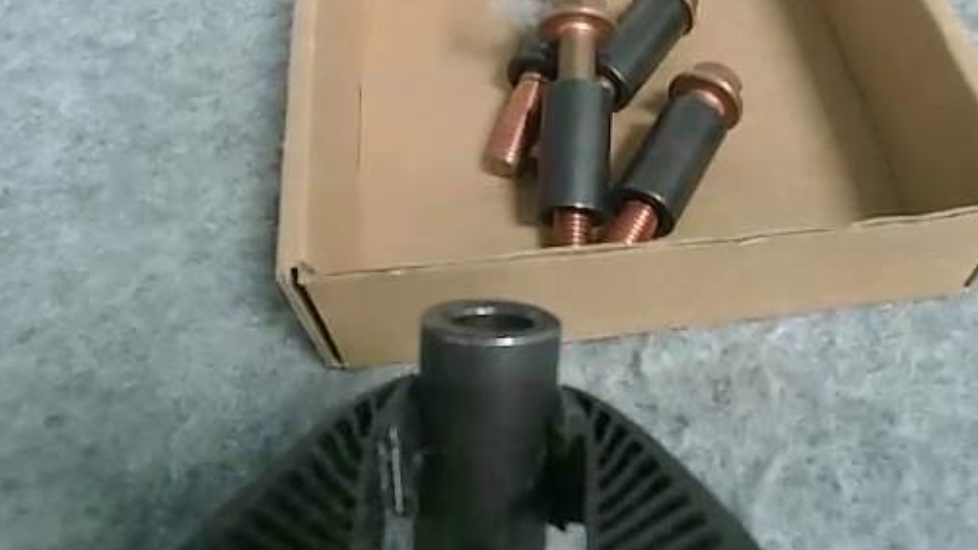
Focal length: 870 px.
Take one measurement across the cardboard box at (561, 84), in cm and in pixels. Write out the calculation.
True span ≈ 16.0 cm
Edge pixels: (287, 117), (967, 37)
Span in pixels = √((967 − 287)² + (117 − 37)²) = 685 px
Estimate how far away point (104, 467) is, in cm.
19.6
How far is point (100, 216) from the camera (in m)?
0.242
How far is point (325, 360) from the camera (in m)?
0.205
